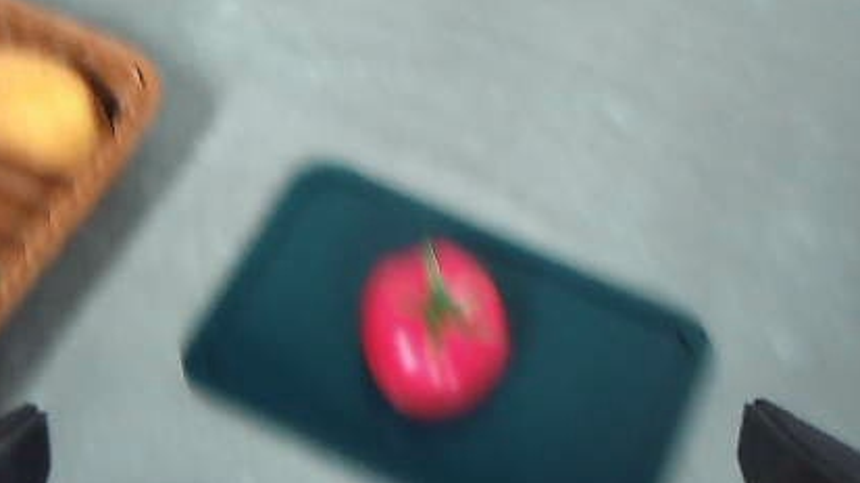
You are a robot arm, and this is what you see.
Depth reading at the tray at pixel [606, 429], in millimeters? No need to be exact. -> 507 mm
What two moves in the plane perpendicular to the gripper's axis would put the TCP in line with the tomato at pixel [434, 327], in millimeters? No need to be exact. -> right: 20 mm / down: 150 mm
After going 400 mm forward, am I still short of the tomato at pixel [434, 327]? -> no
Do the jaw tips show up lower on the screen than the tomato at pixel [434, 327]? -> yes
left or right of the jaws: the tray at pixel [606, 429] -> right
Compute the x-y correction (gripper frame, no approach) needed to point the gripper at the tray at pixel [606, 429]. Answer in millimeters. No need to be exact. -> right: 115 mm / down: 223 mm
